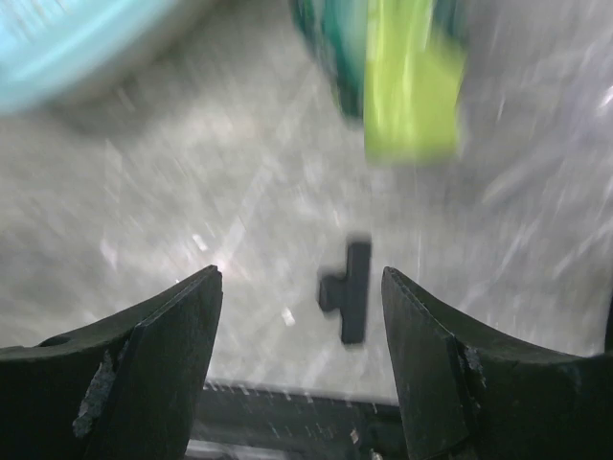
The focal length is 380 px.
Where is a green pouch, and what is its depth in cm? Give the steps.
Position in the image: (416, 57)
Endpoints: (364, 80), (462, 80)
Size in the image = 462 - 364 = 98 px
Real size ≈ 4.4 cm
Distance from the camera = focal length · real size / size in the image = 380 · 4.4 / 98 = 17.1 cm
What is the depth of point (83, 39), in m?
0.24
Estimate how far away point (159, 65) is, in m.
0.33
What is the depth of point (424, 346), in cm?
8.9
